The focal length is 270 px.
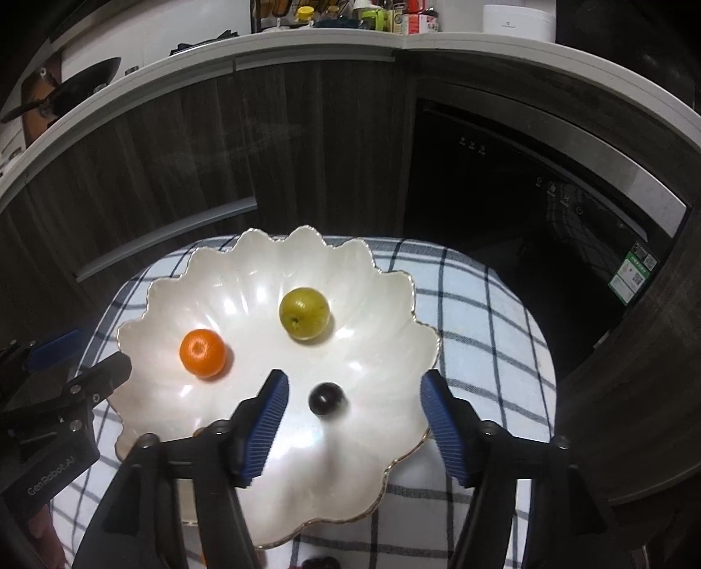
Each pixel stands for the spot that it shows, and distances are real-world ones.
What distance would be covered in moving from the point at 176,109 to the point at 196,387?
0.521 metres

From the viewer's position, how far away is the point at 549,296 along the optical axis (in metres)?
0.379

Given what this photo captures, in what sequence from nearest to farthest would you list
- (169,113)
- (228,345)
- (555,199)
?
(228,345) < (555,199) < (169,113)

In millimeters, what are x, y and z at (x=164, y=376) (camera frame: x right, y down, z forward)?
(-185, 73, 209)

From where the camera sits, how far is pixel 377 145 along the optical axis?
597 millimetres

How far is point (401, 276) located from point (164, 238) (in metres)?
0.603

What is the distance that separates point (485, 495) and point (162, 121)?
2.150 ft

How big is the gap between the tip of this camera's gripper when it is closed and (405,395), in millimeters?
74

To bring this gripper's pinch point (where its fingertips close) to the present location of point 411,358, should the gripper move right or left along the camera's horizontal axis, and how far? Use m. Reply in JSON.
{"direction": "right", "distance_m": 0.042}

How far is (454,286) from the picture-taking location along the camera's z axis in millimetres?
306

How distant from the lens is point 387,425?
0.183 m

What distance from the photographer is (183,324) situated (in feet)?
0.798

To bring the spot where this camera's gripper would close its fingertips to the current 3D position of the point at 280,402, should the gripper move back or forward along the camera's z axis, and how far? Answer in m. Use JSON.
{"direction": "back", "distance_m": 0.024}

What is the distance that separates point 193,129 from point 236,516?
2.011 feet

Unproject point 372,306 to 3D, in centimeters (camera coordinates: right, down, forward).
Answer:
(1.6, 0.4, 24.7)

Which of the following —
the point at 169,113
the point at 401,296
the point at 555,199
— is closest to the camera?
the point at 401,296

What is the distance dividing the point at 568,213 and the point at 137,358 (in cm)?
56.2

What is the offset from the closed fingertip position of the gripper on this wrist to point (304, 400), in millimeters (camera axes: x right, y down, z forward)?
(-44, 48, 88)

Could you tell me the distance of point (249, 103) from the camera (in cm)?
41.1

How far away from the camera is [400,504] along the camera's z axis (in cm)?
16.2

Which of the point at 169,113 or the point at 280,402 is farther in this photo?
the point at 169,113

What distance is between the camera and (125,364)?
0.114 metres

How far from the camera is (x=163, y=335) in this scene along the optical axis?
0.224 meters

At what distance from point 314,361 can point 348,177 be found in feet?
1.786

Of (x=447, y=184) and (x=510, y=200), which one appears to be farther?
(x=447, y=184)

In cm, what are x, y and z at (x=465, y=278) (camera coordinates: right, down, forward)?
(13.6, -2.9, 31.3)

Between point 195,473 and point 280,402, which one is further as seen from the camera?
point 280,402
